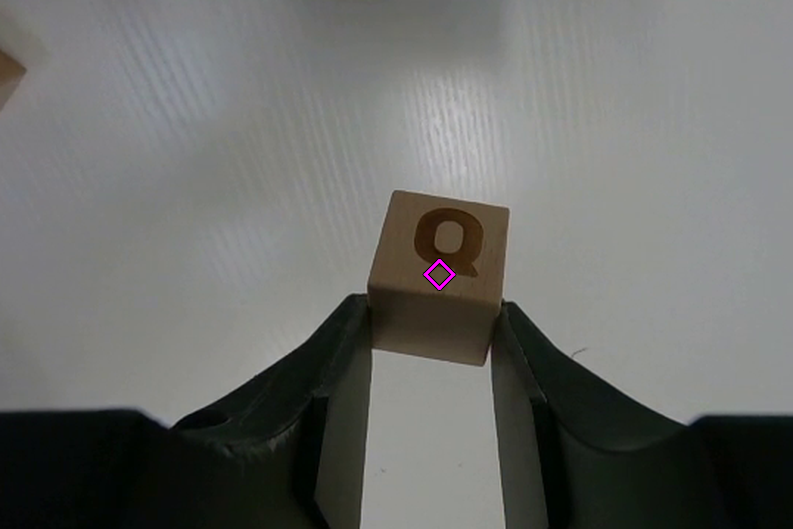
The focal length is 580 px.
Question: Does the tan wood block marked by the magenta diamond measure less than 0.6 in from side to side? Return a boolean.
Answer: False

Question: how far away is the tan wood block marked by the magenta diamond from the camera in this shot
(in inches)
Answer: Its depth is about 5.3 in.

